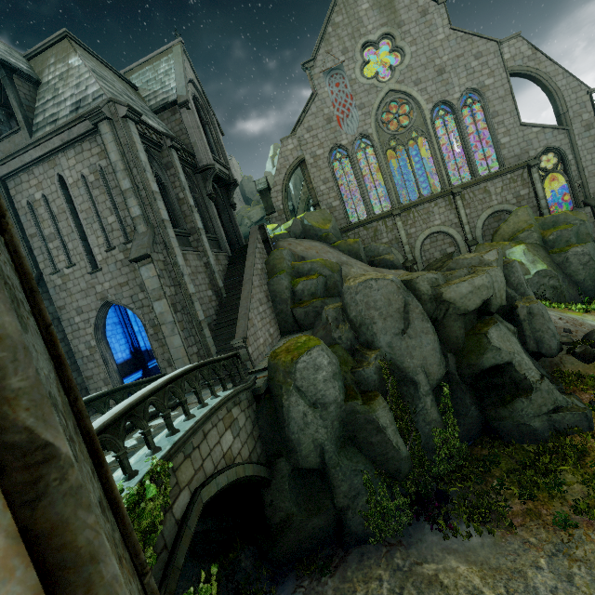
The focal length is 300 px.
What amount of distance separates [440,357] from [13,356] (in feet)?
44.0

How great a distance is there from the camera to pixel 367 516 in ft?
32.6

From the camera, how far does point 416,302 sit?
12219 millimetres

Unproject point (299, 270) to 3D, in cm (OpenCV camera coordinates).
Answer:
(15, -171, 1859)

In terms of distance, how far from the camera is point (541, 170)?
932 inches

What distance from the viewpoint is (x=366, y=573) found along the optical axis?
30.1 feet

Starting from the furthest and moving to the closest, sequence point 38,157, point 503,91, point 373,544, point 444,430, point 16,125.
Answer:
point 503,91 → point 16,125 → point 38,157 → point 444,430 → point 373,544

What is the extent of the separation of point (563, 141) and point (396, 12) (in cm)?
1668

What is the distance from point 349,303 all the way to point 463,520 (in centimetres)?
825

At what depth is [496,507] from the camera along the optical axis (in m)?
9.66

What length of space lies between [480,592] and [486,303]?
391 inches

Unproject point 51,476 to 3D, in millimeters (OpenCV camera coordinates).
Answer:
(-487, 355, 589)

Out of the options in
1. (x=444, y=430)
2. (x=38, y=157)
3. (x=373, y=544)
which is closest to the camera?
(x=373, y=544)

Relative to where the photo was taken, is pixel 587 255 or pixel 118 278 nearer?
pixel 118 278

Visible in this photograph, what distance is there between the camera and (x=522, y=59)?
74.6ft

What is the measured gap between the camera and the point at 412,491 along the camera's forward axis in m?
10.7

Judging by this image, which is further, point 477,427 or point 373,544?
point 477,427

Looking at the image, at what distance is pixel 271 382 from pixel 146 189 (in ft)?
31.8

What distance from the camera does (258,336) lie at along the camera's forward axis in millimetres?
14156

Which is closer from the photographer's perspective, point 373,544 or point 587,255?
point 373,544

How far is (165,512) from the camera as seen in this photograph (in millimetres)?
5582

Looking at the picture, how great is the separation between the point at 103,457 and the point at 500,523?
12721 mm

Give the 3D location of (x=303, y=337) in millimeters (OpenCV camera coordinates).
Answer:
(235, 1576, 11594)
